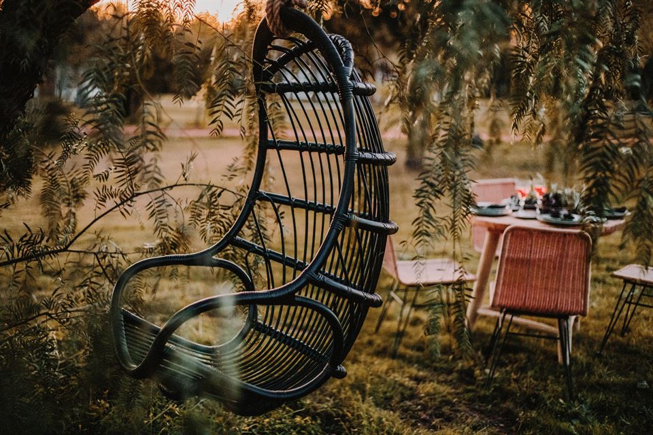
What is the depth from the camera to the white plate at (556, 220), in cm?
310.2
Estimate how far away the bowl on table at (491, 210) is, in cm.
325.8
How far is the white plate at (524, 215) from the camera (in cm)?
332.2
